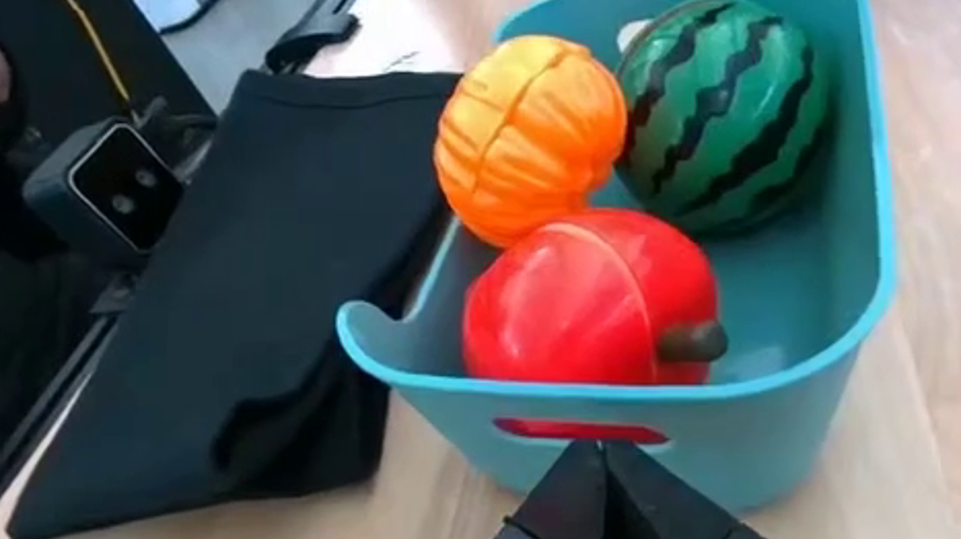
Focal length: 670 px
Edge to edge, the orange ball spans 2.0 in.
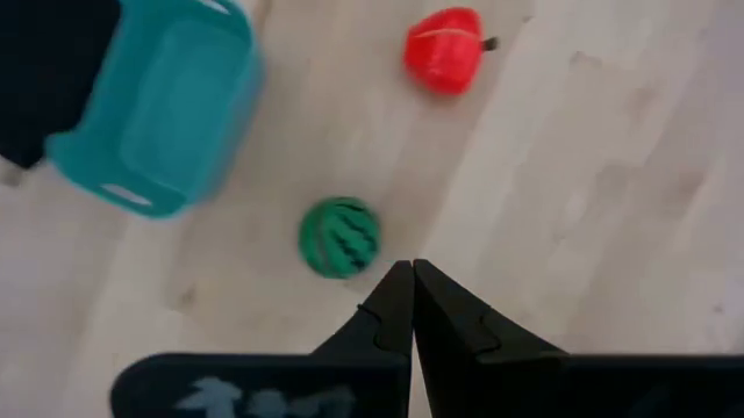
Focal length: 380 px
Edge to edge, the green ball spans 2.3 in.
